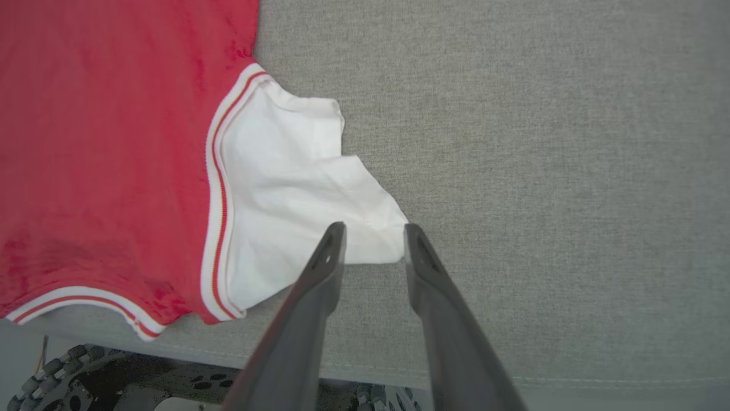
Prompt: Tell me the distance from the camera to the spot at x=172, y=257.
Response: about 17.6 centimeters

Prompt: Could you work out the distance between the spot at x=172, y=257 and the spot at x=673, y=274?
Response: about 28.3 centimeters

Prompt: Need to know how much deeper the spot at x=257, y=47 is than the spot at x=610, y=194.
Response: about 3.7 centimeters

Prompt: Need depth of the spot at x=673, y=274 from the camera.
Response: about 13.4 centimeters

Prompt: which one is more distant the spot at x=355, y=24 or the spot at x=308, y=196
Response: the spot at x=355, y=24

